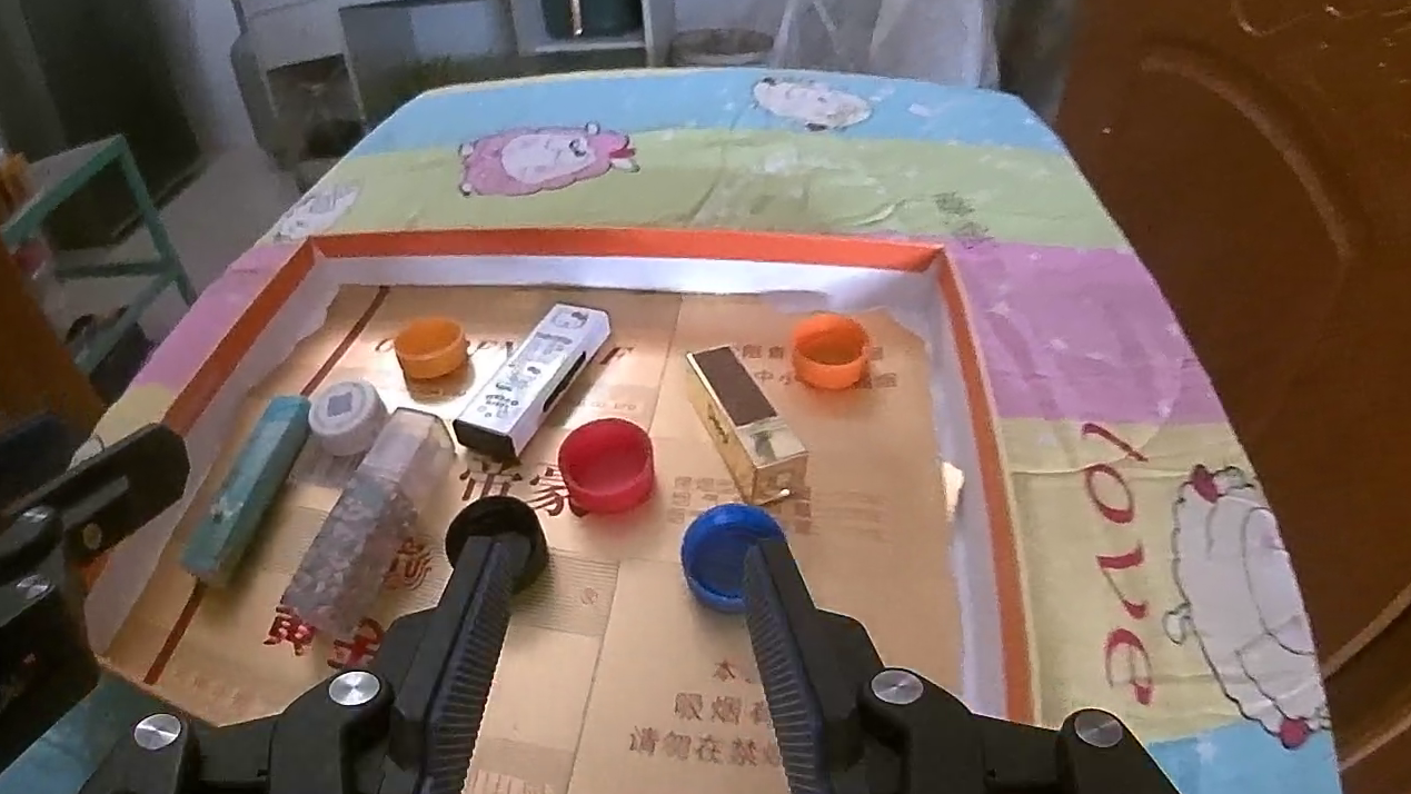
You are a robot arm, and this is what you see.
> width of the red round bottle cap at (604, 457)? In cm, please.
3.0
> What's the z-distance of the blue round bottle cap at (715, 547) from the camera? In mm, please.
192
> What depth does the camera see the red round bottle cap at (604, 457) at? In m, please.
0.223
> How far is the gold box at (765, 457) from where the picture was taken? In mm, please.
202
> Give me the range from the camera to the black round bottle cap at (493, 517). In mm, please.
205
